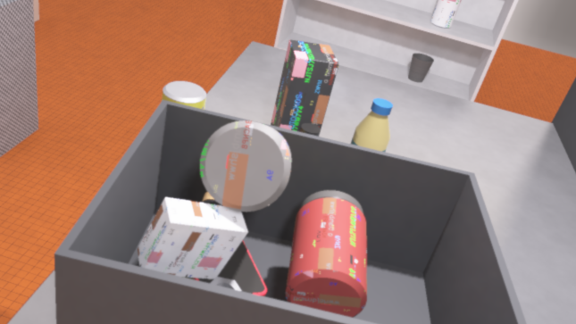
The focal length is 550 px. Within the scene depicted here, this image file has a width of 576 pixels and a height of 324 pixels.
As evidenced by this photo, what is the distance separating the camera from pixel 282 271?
2.361 ft

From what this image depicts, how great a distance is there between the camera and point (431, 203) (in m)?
0.72

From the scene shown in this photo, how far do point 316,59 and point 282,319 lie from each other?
458 mm

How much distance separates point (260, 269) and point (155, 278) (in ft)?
0.95

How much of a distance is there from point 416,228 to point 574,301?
10.59 inches

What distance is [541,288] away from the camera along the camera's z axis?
2.664ft

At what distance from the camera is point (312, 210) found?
638 mm

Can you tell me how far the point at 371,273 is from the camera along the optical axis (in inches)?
29.71

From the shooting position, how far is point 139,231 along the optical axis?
0.70 m

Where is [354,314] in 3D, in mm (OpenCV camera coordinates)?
(70, 161, 584)

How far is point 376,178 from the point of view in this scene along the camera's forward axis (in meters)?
0.71

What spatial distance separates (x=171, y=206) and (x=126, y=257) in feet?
0.67

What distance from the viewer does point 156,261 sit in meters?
0.51

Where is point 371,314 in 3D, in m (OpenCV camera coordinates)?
(0.103, 0.190, 0.689)

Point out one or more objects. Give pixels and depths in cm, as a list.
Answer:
- jar (246, 165): 50.9 cm
- box (191, 238): 49.8 cm
